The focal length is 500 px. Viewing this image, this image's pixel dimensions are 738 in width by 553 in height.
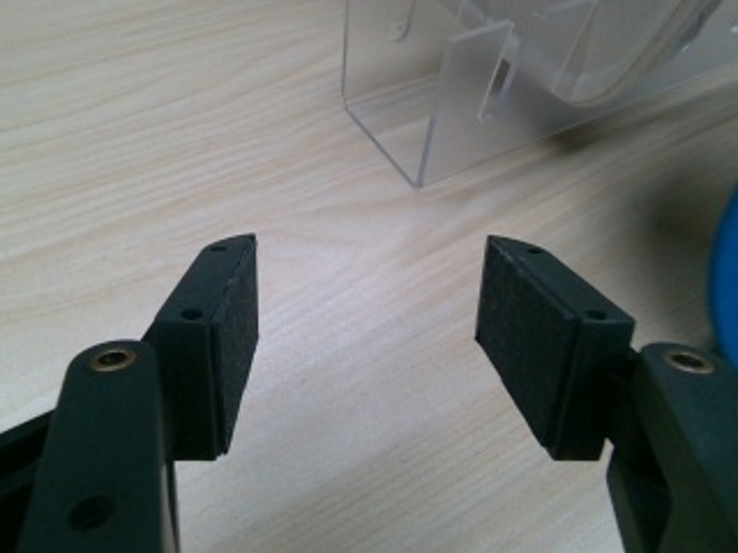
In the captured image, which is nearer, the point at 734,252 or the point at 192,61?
the point at 734,252

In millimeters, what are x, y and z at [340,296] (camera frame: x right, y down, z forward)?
(-11, 7, 181)

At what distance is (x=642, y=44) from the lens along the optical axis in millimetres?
154

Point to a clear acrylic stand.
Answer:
(492, 93)

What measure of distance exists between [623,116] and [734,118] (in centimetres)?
5.8

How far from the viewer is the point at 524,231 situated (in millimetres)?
207

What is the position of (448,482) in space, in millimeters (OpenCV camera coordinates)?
(23, 60, 148)

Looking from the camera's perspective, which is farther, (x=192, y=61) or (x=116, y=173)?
(x=192, y=61)

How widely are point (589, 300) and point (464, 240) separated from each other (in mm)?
118

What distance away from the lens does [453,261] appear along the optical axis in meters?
0.20

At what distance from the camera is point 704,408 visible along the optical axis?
0.07 metres

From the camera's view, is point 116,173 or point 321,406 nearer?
point 321,406

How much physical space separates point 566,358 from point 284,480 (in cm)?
9.5

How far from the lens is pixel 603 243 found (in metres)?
0.21

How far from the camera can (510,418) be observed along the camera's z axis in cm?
16.1

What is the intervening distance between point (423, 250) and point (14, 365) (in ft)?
0.48

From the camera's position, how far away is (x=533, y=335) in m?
0.09

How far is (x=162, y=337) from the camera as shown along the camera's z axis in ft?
0.24
